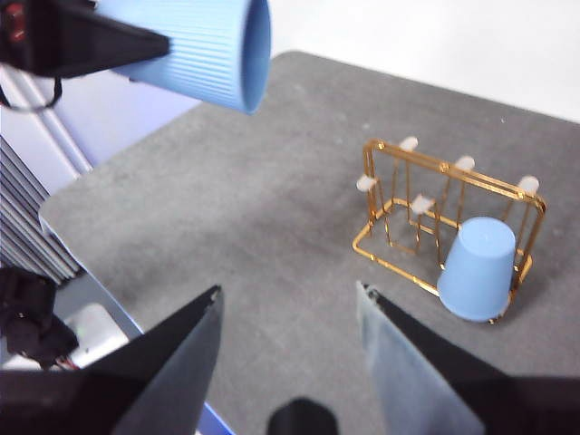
what in-plane offset gets the end effector aligned with the ribbed cup at (196, 44) in the wrist cam view
Report lengths in m. Roughly is fine. Use signs: + is right and down. -> (-0.06, -0.08)
Question for the scene: gripper goes 0.25 m ahead in its facing direction — is the ribbed cup at (196, 44) still beyond it? -> No.
